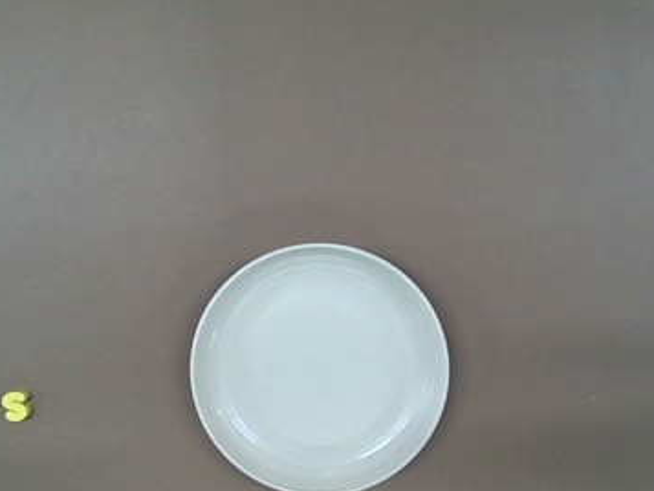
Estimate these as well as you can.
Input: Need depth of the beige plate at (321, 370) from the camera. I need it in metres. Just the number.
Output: 0.554
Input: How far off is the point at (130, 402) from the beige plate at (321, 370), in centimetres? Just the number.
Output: 15.8
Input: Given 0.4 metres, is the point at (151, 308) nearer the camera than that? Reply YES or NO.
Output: NO
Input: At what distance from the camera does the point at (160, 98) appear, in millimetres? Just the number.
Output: 551
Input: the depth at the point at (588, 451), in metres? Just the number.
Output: 0.556
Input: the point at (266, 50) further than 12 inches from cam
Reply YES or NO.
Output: YES
